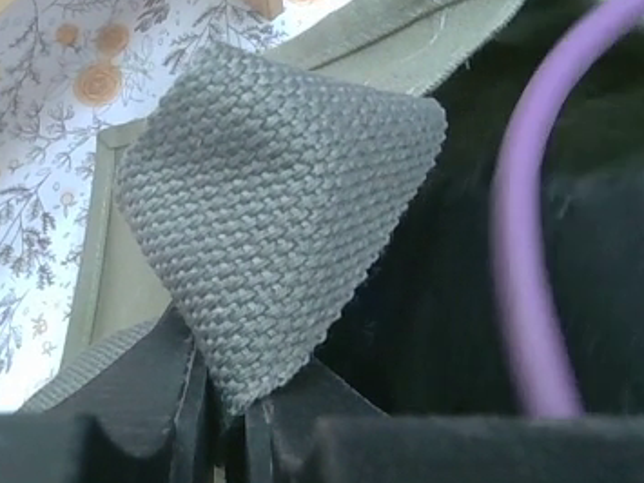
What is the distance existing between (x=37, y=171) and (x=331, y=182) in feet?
1.566

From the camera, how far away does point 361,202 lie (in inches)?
3.82

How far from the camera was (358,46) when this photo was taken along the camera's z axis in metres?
0.163

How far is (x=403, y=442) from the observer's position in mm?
37

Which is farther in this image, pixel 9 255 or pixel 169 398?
pixel 9 255

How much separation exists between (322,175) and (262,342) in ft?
0.074

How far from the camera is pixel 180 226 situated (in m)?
0.095

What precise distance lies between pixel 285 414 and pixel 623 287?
0.196 feet

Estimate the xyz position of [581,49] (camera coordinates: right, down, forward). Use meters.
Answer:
(0.047, -0.035, 0.134)

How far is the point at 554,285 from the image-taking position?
0.389 ft

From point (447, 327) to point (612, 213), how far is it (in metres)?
0.035

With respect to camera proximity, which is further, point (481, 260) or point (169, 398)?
point (481, 260)

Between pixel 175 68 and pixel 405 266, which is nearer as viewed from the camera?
pixel 405 266

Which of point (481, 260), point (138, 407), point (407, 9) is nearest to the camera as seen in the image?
point (138, 407)

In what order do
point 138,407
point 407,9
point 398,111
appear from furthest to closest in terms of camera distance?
point 407,9 → point 398,111 → point 138,407

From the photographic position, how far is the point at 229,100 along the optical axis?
9.2 centimetres

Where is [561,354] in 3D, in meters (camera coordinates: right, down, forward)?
(0.037, 0.017, 0.117)

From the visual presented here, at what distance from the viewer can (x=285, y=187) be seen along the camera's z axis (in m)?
0.092

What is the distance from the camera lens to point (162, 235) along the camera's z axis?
97 mm

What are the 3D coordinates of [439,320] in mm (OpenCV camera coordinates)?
(21, 14, 134)

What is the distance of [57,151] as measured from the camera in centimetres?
51.9

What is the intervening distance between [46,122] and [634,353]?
1.642 ft
